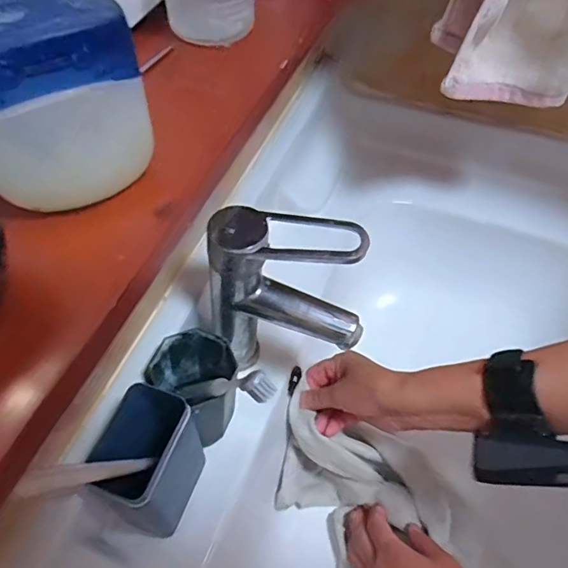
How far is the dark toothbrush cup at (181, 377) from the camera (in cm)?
39.5
